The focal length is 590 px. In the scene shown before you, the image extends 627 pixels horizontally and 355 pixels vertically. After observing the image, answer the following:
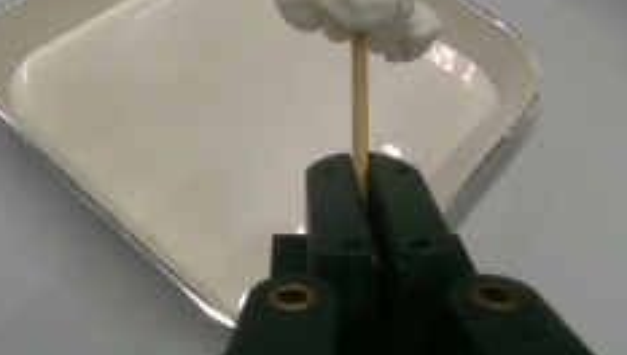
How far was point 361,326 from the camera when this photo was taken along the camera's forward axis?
3.09 inches

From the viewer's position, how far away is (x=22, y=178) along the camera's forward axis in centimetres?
17.4

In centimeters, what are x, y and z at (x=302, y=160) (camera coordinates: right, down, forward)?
(-0.4, -0.6, 19.0)

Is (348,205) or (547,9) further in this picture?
(547,9)

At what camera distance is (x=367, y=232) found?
3.24 inches

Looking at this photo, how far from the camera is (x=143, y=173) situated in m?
0.179

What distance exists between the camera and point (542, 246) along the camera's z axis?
187 mm

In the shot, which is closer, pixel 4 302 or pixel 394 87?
pixel 4 302

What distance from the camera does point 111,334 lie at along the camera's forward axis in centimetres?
15.3

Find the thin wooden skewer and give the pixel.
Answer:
[359,111]

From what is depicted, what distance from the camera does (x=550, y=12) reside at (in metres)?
0.254

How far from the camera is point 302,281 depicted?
0.237 ft

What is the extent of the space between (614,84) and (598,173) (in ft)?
0.158

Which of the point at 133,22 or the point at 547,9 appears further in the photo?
the point at 547,9

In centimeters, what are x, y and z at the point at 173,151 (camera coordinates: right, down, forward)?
(-4.5, -0.8, 18.4)

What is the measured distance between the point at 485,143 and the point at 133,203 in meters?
0.116

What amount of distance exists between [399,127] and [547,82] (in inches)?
2.76
